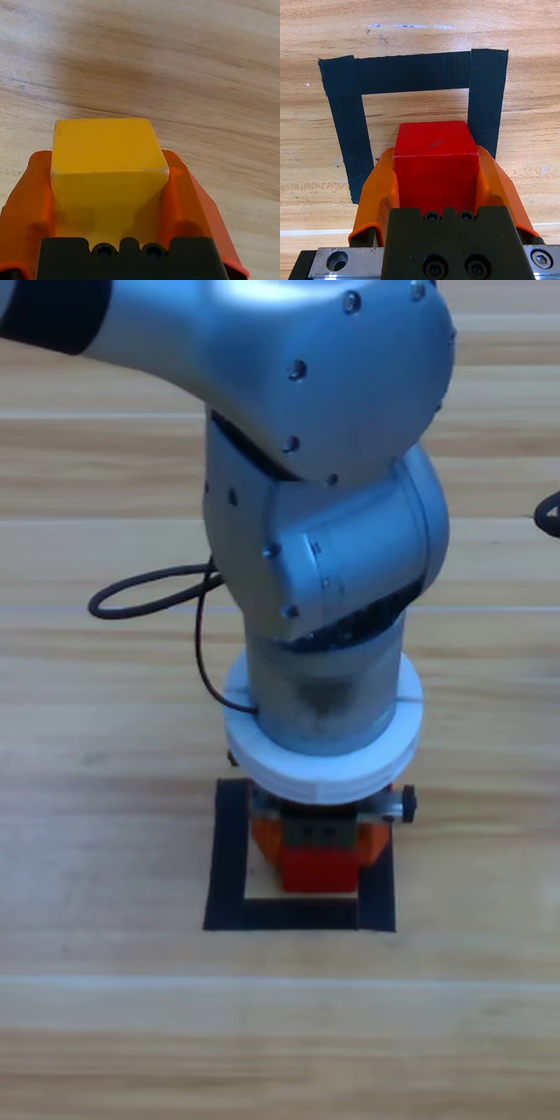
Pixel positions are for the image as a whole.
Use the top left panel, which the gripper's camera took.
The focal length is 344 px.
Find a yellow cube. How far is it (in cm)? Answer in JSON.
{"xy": [108, 161], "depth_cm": 12.0}
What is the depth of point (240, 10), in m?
0.16
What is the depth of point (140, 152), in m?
0.12
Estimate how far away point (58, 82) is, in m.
0.18
